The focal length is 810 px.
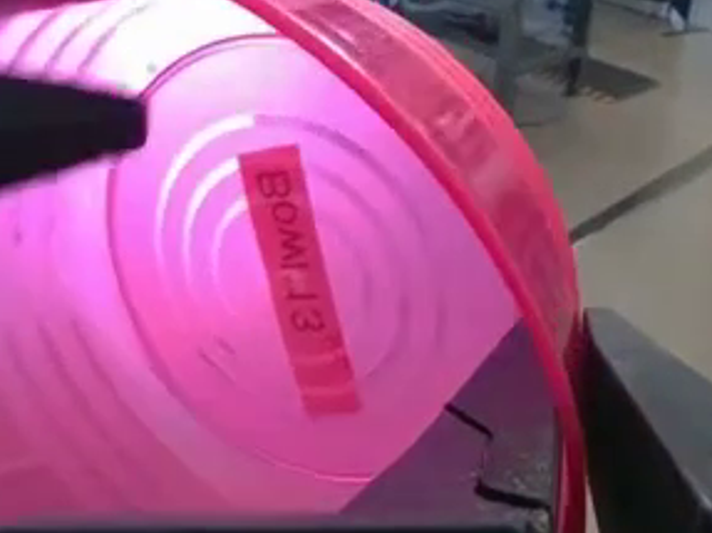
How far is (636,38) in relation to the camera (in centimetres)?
461.4

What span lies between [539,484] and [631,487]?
1.9cm

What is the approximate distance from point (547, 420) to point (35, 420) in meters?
0.101

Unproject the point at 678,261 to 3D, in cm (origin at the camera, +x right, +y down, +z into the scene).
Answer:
(102.8, -1.3, 245.0)

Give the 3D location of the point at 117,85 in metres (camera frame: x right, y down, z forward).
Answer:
(-0.034, -0.027, 0.125)

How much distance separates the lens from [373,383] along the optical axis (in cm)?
13.6

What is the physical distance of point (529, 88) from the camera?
11.860 feet

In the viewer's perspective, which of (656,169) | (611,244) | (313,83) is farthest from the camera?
(656,169)

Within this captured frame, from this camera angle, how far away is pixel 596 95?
146.98 inches

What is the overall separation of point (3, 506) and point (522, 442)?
0.342 feet

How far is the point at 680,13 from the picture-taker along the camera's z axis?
4908 mm

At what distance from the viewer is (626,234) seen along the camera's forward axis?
8.509 feet

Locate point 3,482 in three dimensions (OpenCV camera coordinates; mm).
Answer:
(-55, 34, 144)

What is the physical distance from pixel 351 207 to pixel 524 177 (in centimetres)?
3.4

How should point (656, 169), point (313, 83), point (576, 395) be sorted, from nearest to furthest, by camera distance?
1. point (576, 395)
2. point (313, 83)
3. point (656, 169)

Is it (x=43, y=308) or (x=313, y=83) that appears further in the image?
(x=43, y=308)

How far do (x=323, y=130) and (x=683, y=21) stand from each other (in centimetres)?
542.2

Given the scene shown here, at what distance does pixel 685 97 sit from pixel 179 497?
4034 millimetres

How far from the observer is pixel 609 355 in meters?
0.086

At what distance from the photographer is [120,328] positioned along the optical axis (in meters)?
0.146

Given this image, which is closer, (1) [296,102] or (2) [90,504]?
(1) [296,102]

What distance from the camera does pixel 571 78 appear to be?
3.744 metres

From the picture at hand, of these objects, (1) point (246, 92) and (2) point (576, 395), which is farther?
(1) point (246, 92)
